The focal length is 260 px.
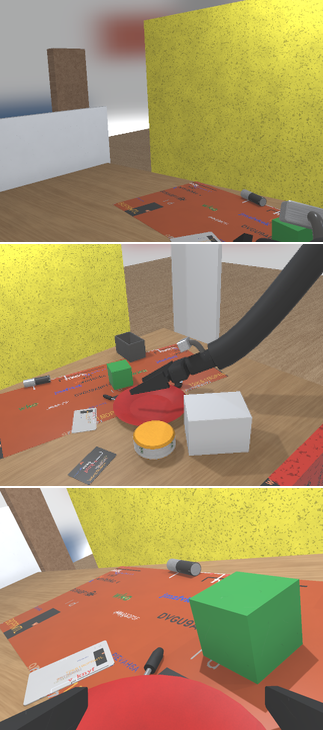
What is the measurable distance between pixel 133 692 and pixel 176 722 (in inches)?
1.60

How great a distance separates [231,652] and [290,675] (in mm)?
41

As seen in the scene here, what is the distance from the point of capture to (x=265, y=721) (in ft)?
0.490

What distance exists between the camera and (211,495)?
2.081 ft

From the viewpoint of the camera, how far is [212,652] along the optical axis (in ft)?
0.671

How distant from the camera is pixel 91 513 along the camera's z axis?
2.998 ft

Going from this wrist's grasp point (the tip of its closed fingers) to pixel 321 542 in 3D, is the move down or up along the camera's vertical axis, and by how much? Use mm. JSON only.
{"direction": "up", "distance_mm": 189}

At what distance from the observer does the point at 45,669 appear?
0.887 feet

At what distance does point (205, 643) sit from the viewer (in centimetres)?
20.6

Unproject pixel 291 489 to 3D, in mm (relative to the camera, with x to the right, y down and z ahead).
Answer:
(269, -246, 531)

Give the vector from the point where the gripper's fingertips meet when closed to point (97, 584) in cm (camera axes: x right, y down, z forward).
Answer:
(-13.4, -9.7, 36.4)

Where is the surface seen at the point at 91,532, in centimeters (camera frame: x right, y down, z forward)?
(-26.5, -28.8, 96.8)

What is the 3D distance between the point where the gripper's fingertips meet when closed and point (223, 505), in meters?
0.589

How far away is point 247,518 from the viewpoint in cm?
61.0

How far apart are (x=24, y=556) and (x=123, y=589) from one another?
541mm

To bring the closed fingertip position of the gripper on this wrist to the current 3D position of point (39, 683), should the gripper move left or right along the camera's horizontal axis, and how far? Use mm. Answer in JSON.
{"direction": "left", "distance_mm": 126}

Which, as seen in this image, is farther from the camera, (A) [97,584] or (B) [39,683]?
(A) [97,584]

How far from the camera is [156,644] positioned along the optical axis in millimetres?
254

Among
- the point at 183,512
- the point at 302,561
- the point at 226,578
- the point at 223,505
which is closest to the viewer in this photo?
the point at 226,578

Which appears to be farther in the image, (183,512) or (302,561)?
(183,512)

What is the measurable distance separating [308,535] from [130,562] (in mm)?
568

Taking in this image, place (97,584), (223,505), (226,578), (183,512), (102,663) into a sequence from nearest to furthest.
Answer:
(226,578), (102,663), (97,584), (223,505), (183,512)

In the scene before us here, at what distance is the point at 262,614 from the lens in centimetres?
16.0

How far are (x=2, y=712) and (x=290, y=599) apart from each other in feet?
0.832

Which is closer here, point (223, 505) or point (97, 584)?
point (97, 584)

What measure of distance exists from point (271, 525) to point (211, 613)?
1.643ft

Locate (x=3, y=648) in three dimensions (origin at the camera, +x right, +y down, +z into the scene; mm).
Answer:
(-218, 55, 355)
